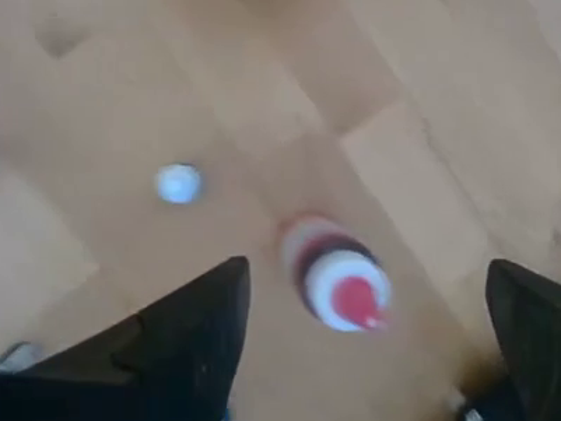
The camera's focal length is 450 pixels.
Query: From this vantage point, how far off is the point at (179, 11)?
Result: 23.2 cm.
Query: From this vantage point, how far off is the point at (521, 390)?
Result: 8.6 cm.
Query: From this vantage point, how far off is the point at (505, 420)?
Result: 25.0 cm.
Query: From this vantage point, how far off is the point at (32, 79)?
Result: 23.1 cm.
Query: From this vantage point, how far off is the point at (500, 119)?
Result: 25.5 cm.
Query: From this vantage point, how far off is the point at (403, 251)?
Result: 25.8 cm.
